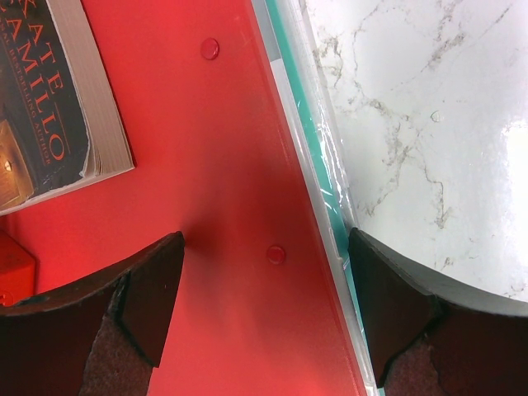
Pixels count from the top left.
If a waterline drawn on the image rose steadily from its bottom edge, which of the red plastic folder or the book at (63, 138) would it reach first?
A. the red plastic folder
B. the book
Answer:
A
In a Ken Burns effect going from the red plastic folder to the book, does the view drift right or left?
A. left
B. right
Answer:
A
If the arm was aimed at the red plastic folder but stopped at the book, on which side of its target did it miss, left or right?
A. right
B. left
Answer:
B
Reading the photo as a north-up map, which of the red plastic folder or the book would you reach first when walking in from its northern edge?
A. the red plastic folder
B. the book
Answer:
B
